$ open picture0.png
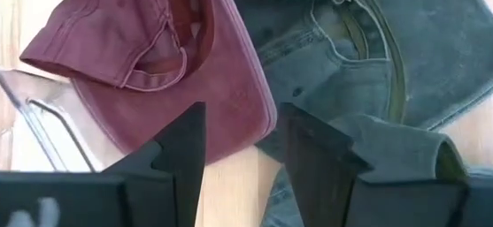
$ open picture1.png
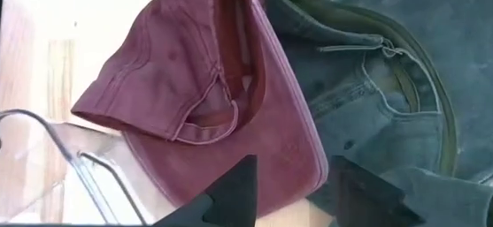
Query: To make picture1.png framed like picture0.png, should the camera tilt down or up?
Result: Down.
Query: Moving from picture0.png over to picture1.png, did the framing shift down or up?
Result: Up.
